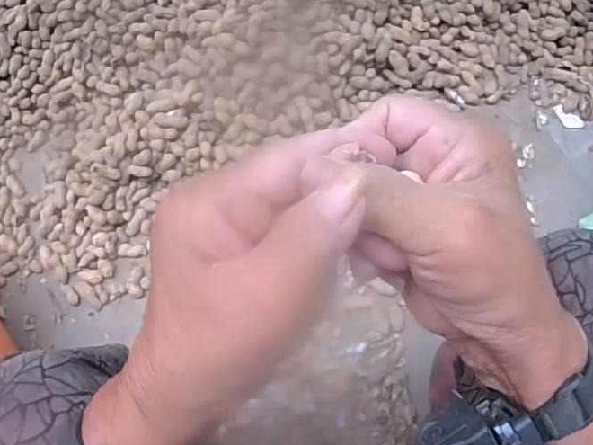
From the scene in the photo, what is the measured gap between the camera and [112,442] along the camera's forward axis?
17.9cm

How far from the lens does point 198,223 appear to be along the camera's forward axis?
17.8 cm

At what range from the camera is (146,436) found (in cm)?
17.7

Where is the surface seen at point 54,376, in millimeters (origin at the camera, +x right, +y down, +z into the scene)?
(-124, 75, 255)

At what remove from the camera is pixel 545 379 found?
20.6cm

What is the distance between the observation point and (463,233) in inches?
6.97

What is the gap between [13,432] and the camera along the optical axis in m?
0.23

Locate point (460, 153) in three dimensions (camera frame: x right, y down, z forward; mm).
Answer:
(62, -27, 202)

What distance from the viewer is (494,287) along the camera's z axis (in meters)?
0.18

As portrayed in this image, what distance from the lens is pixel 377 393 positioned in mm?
616

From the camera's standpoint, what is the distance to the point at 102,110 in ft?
2.34
